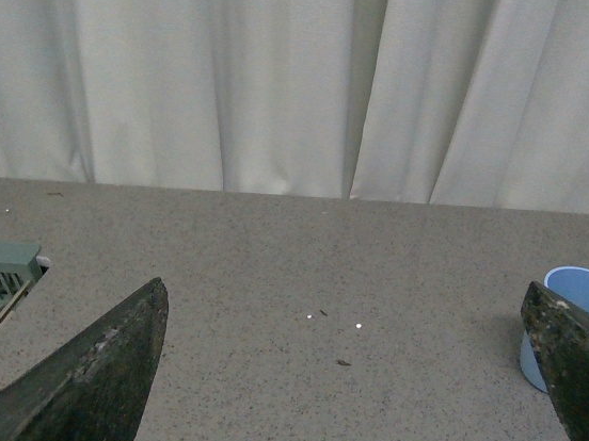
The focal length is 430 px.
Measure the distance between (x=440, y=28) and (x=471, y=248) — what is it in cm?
29.0

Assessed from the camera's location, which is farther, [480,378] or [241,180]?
[241,180]

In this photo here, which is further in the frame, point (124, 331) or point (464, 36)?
point (464, 36)

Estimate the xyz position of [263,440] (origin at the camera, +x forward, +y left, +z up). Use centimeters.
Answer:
(34.5, 2.5, -17.9)

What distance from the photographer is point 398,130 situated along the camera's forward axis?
59.2 centimetres

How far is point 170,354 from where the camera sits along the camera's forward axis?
409 millimetres

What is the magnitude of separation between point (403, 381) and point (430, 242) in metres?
0.24

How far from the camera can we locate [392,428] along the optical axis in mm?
358

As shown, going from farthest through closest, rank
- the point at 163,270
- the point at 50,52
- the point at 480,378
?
the point at 50,52, the point at 163,270, the point at 480,378

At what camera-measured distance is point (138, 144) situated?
0.63m

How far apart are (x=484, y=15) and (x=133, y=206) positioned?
53.3 centimetres

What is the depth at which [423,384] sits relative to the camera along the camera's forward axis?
395mm

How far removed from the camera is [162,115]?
0.60 metres

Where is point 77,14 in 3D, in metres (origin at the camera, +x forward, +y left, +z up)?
(0.528, 0.270, 0.257)

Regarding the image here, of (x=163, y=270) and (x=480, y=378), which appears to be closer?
(x=480, y=378)

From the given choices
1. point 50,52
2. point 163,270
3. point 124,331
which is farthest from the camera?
point 50,52

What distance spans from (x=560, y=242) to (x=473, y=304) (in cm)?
21.8

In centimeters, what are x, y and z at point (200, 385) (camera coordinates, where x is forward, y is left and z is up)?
(38.3, 8.5, -14.8)

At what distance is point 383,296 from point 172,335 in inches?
9.20

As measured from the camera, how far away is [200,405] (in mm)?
367

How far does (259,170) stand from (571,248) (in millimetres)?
460

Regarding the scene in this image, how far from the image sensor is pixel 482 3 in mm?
509

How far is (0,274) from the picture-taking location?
0.51 m
